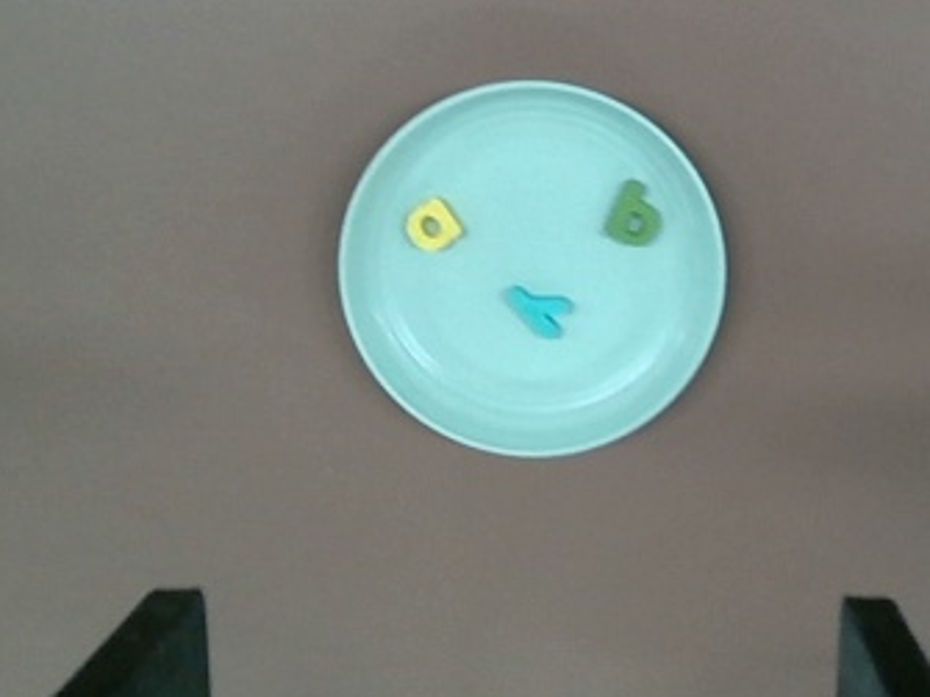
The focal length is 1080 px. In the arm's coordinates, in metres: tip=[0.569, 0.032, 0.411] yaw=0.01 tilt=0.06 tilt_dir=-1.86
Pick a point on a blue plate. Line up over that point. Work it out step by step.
Blue plate: at (531, 251)
Where the gripper would land: (588, 211)
Offset right in the picture ≈ -0.030 m
Offset up in the picture ≈ -0.022 m
Picture right, in the arm's axes = (cos(yaw), sin(yaw)) = (cos(0.01), sin(0.01)) = (1.000, 0.010)
Picture up, in the arm's axes = (-sin(yaw), cos(yaw)) = (-0.010, 1.000)
Move = offset right · picture right + offset up · picture up = -0.030 · (1.000, 0.010) + (-0.022) · (-0.010, 1.000) = (-0.030, -0.022) m
Target = tip + move = (0.569, 0.032) + (-0.030, -0.022) = (0.539, 0.010) m
Length of the move = √((-0.030)² + (-0.022)²) = 0.037 m
Lined up already (within 0.02 m)? 0.037 ≥ 0.02, so no
